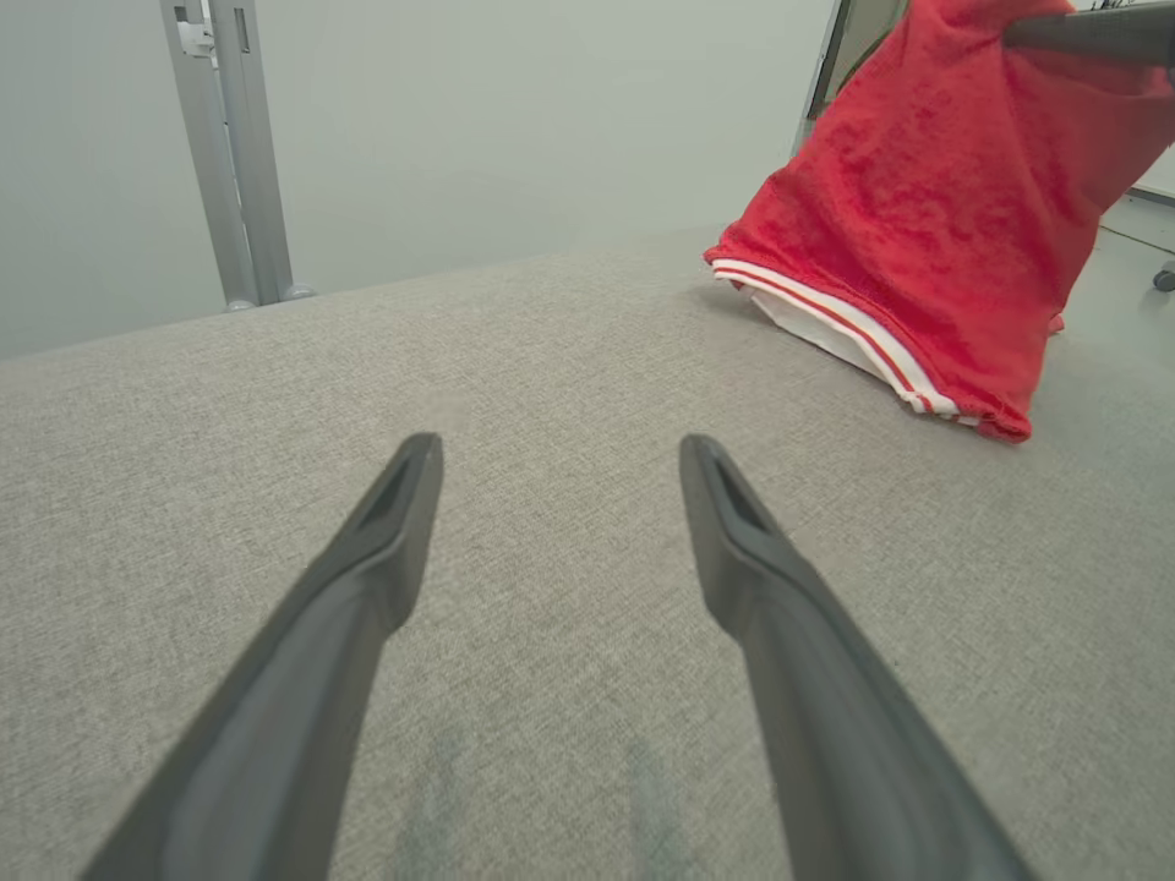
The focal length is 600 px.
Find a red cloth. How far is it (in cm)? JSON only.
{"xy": [979, 144], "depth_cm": 29.6}
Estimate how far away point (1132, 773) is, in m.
0.166
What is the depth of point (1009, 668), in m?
0.186
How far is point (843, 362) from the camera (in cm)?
33.9
